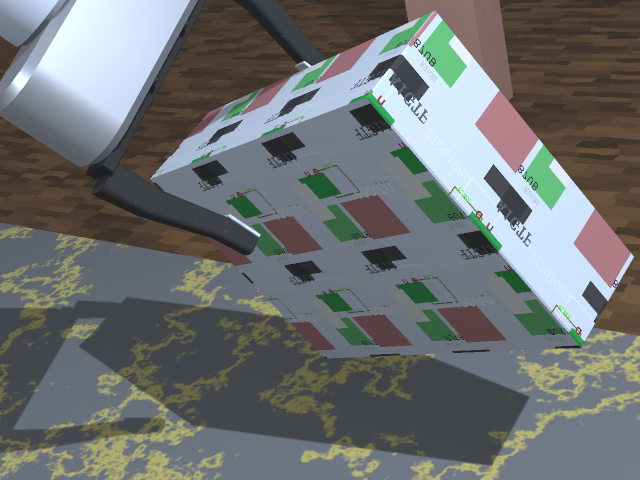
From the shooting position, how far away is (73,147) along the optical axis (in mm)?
523

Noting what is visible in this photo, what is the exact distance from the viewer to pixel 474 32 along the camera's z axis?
8.906ft

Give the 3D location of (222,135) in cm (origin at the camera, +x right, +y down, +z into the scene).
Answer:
(-5.4, -5.8, 62.7)

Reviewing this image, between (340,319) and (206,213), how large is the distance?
14.3cm

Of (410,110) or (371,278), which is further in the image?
(371,278)

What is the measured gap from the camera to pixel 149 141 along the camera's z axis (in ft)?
10.442

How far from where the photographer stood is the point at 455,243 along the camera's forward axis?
534 millimetres

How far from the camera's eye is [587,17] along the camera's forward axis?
3.308 metres

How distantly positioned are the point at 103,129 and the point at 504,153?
0.608ft

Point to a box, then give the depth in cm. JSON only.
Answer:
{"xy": [402, 205], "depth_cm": 53.5}

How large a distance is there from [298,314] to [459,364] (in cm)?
11.1

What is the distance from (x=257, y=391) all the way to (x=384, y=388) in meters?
0.087

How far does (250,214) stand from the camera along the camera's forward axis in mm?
634

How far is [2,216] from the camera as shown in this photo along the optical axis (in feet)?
9.598

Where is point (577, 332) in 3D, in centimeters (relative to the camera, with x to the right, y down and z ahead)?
(12.2, 4.4, 53.8)

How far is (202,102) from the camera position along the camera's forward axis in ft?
11.093

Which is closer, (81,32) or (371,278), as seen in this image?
(81,32)

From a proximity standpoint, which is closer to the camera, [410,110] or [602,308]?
[410,110]
